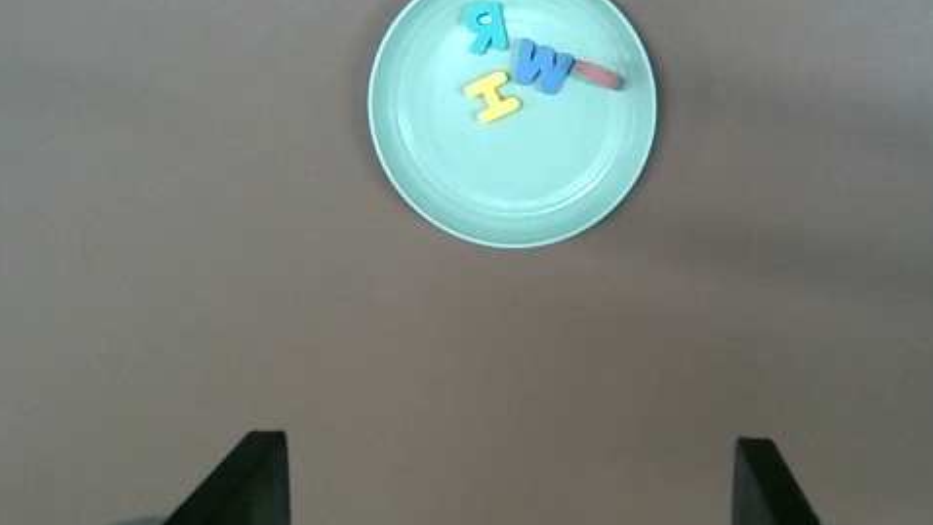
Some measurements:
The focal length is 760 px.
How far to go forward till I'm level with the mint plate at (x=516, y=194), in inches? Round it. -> Approx. 16 in.
